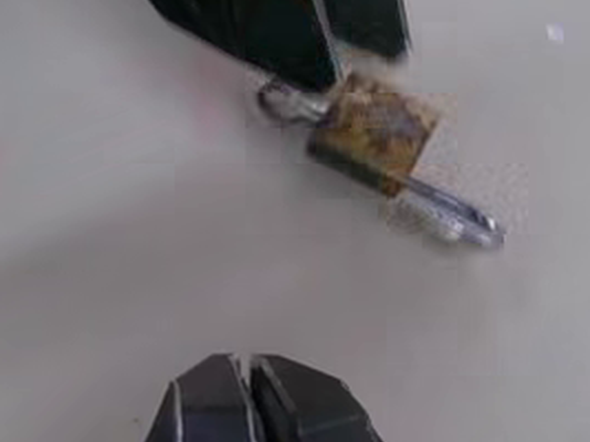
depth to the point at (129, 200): 18.7 cm
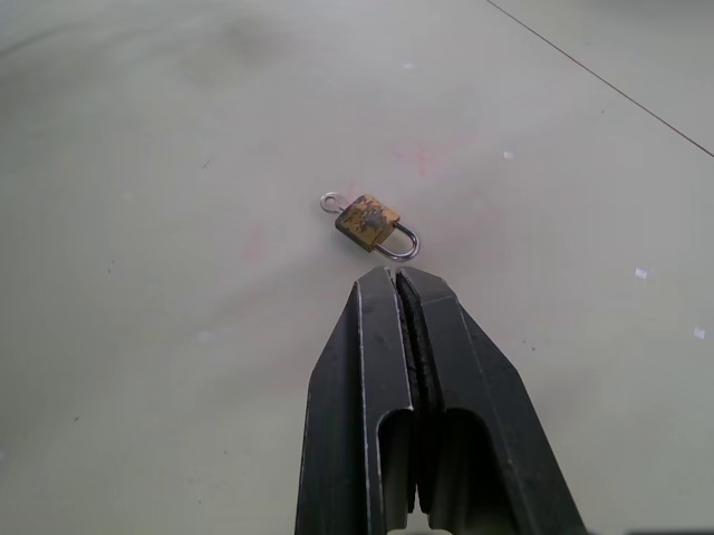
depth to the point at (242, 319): 19.8 cm
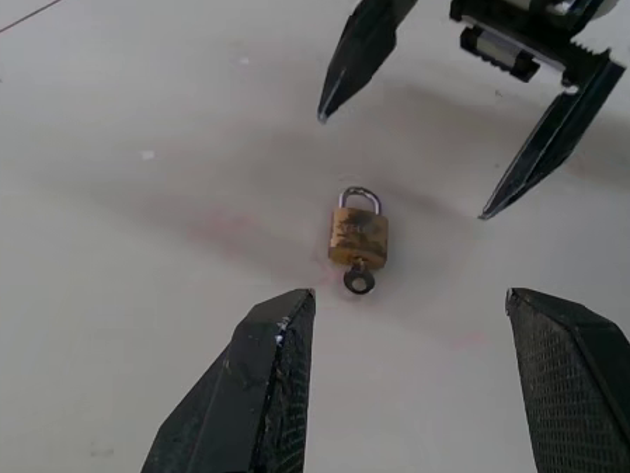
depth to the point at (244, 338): 7.7 cm
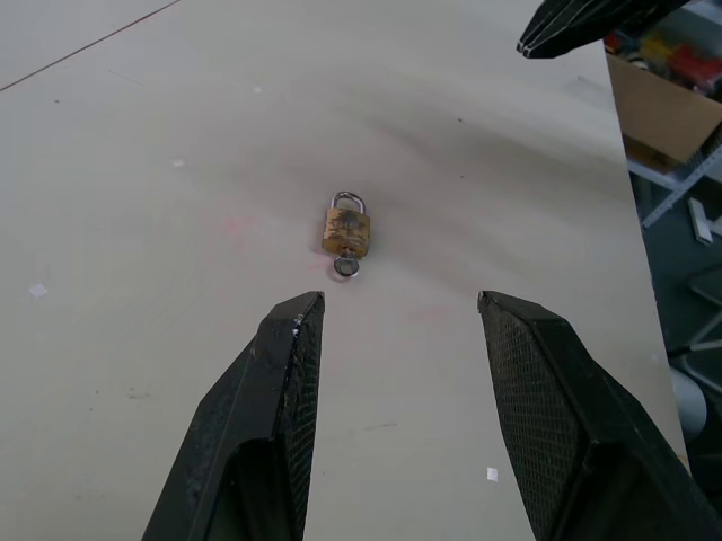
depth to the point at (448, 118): 33.1 cm
